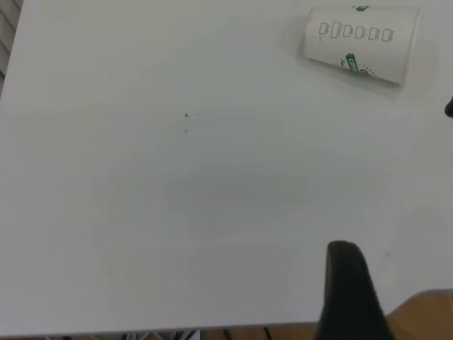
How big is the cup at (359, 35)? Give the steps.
Actual size ≈ 12.0 cm
Endpoints: (307, 25), (413, 47)
Apparent size = √((413 - 307)² + (47 - 25)²) = 108 px
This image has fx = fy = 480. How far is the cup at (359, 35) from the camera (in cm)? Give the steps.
Depth = focal length · actual size / apparent size = 480 · 12.0 / 108 = 53.3 cm
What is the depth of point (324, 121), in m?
0.534
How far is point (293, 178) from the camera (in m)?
0.504
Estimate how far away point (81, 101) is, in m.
0.547
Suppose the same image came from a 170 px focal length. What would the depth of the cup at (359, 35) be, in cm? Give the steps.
Depth = focal length · actual size / apparent size = 170 · 12.0 / 108 = 18.9 cm
